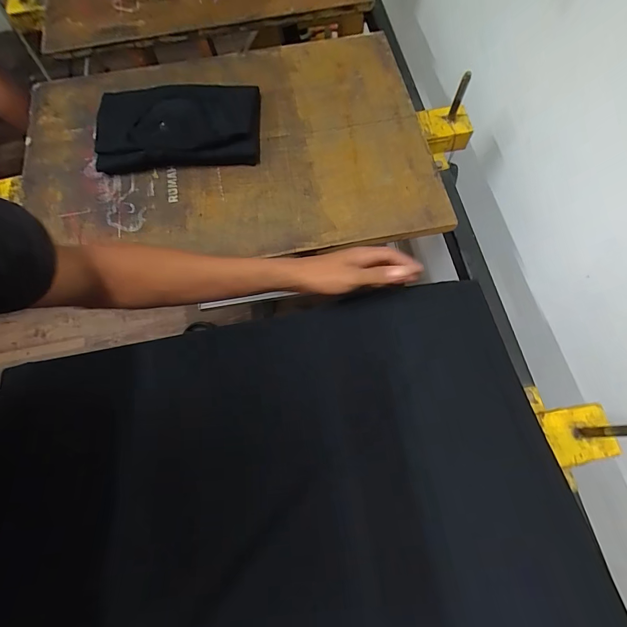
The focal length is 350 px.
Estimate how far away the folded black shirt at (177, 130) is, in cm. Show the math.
Opposite edges: (95, 134), (260, 121)
Actual size ~ 24.6 cm
Size in the image = sqrt((260 - 95)**2 + (134 - 121)**2) = 166 px
Distance = focal length * actual size / size in the image = 350 * 24.6 / 166 = 51.9 cm
